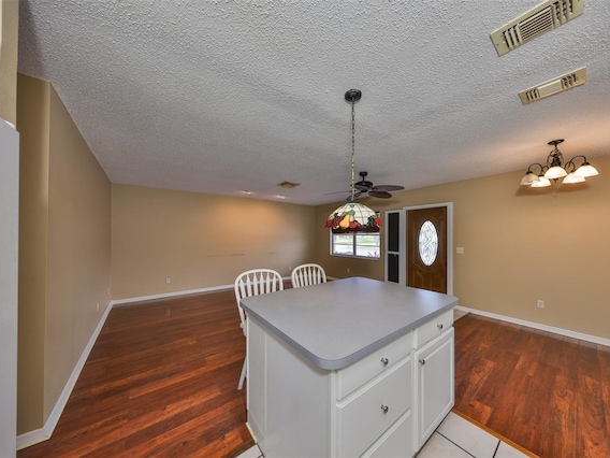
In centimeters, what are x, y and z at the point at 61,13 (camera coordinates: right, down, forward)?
(-110, -98, 110)

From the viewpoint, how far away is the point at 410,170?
10.8ft

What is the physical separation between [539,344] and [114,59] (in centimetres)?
479

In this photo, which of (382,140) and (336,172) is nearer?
(382,140)

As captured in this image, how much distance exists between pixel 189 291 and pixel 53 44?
4681 millimetres

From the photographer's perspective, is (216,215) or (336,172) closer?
(336,172)

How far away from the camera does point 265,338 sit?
137 cm

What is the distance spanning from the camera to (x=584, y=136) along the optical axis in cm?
205

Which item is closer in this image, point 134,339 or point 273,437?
point 273,437

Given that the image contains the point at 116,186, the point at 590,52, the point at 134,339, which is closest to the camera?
the point at 590,52

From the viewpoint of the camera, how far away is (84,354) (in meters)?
2.52

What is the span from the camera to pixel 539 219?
2989 mm

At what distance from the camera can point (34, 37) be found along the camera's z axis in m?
1.25

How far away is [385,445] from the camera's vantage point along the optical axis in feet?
3.61

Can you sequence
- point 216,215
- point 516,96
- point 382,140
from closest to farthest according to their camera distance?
point 516,96 < point 382,140 < point 216,215

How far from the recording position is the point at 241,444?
150cm

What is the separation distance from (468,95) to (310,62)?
1.15m

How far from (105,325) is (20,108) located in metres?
3.07

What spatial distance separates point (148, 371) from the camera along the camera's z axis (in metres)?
2.31

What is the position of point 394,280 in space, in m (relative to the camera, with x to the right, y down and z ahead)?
(2.03, 1.13, 4.86)

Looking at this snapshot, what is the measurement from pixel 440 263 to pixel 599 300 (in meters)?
1.89

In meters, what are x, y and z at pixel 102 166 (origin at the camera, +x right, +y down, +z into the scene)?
(-2.86, -0.90, 3.44)

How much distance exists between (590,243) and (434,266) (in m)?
1.99
